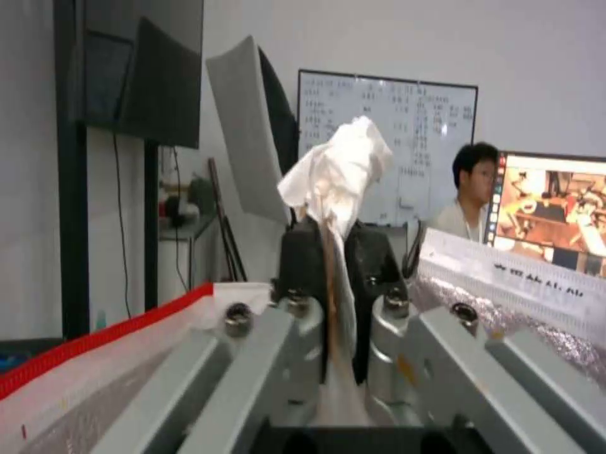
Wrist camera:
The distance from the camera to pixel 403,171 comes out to two hundred ninety-six centimetres.
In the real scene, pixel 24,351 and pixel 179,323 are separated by fifty-five centimetres, point to point.
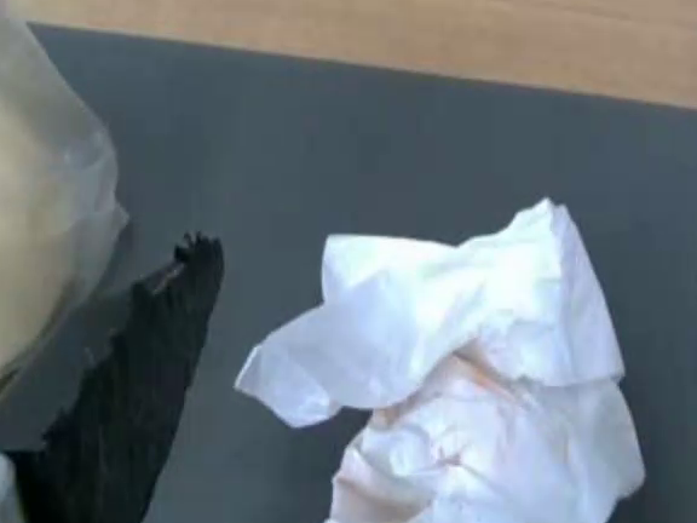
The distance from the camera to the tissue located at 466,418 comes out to twelve centimetres.
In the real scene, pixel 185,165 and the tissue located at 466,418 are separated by eleven centimetres, point to point.
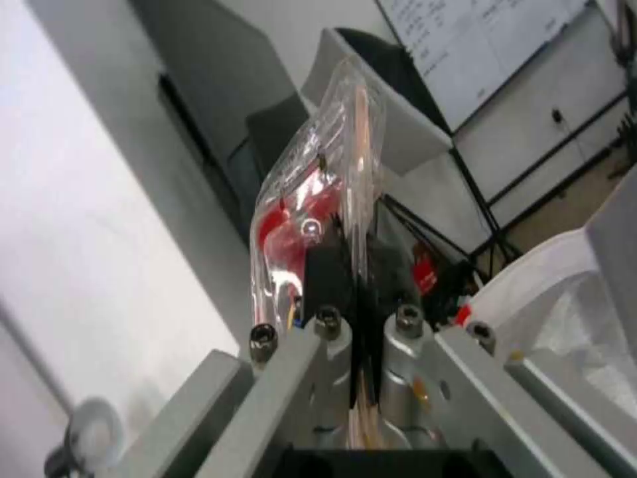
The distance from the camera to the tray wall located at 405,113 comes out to one hundred forty-nine centimetres.
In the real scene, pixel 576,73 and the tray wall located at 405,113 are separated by two hundred centimetres, point to point.
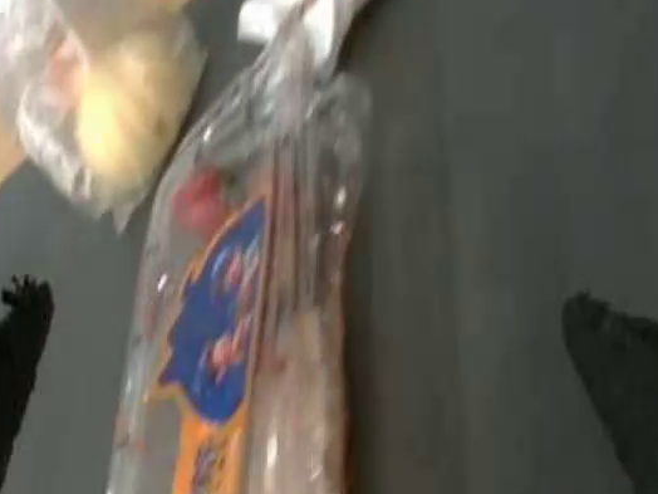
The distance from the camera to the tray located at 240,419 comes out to eighteen centimetres.
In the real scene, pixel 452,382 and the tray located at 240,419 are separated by seven centimetres, point to point.
